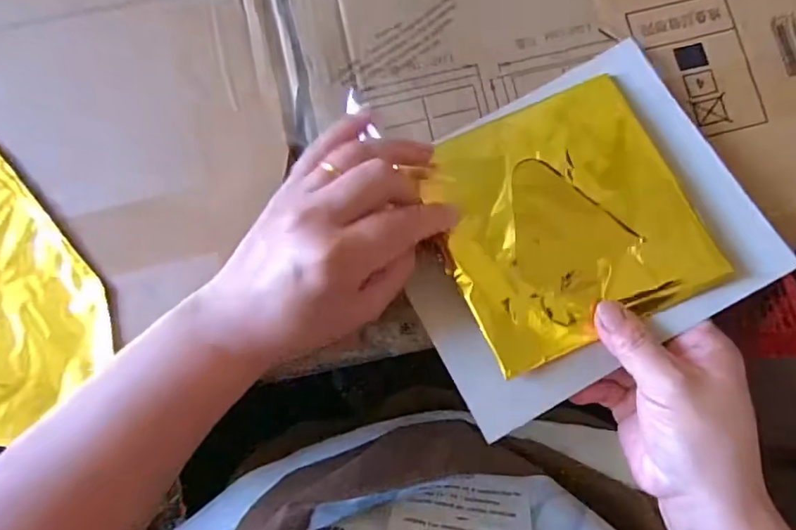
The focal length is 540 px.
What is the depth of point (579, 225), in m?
0.29
